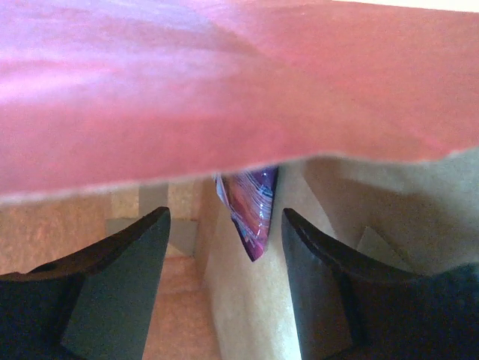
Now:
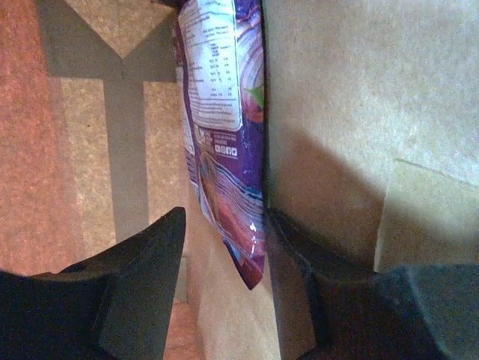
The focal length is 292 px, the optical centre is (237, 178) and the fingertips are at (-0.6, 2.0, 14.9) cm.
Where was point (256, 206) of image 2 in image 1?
[266, 201]
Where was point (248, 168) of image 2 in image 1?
[265, 172]
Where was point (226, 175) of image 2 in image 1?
[246, 174]
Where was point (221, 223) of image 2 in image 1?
[235, 207]
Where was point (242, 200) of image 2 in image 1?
[256, 195]
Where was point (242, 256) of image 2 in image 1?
[248, 235]
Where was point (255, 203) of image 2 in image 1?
[266, 199]
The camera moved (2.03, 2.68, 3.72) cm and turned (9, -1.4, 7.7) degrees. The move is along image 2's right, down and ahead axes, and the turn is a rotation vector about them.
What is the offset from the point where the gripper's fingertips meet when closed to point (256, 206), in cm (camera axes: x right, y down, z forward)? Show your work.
In image 1: (266, 201)
Lens distortion: small
Without the rotation = (266, 201) rotated by (-9, 1.4, -7.7) degrees = (280, 243)
Shift in y = 243 − 206 = 37 px
Pixels from centre = 243 − 178 = 65 px
Depth = (focal length × move down − pixels from centre × move ahead) ÷ shift = (292 × 2.68 − 65 × 3.72) ÷ 37 = (782.56 − 241.8) ÷ 37 = 540.76 ÷ 37 = 14.6 cm
Right of the camera = (x − centre x) × depth ÷ focal length = (256 − 237) × 14.6 ÷ 292 = 0.9 cm
Down from the camera = (y − centre y) × depth ÷ focal length = (206 − 178) × 14.6 ÷ 292 = 1.4 cm
Offset = (right, down, depth) − fingertips = (0.9, 1.4, 14.6) − (-0.6, 2.0, 14.9) = (1.5, -0.6, -0.3) cm
Between the fingers? yes
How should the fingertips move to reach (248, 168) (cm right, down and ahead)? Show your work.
In image 1: (265, 172)
Lens distortion: small
Without the rotation = (265, 172) rotated by (-9, 1.4, -7.7) degrees = (275, 214)
Shift in y = 214 − 168 = 46 px
Pixels from centre = 214 − 178 = 36 px
Depth = (focal length × move down − pixels from centre × move ahead) ÷ shift = (292 × 2.68 − 36 × 3.72) ÷ 46 = (782.56 − 133.92) ÷ 46 = 648.64 ÷ 46 = 14.1 cm
Right of the camera = (x − centre x) × depth ÷ focal length = (248 − 237) × 14.1 ÷ 292 = 0.5 cm
Down from the camera = (y − centre y) × depth ÷ focal length = (168 − 178) × 14.1 ÷ 292 = -0.5 cm
Offset = (right, down, depth) − fingertips = (0.5, -0.5, 14.1) − (-0.6, 2.0, 14.9) = (1.1, -2.5, -0.8) cm
Between the fingers? no
